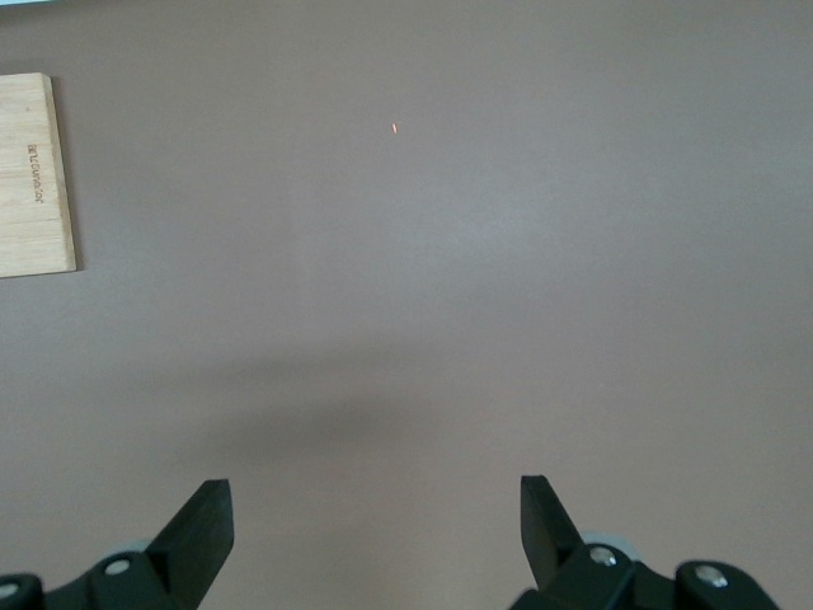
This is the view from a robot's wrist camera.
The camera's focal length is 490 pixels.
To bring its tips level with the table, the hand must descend 0.46 meters.
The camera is 0.62 meters above the table.
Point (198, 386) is 0.00 meters above the table.
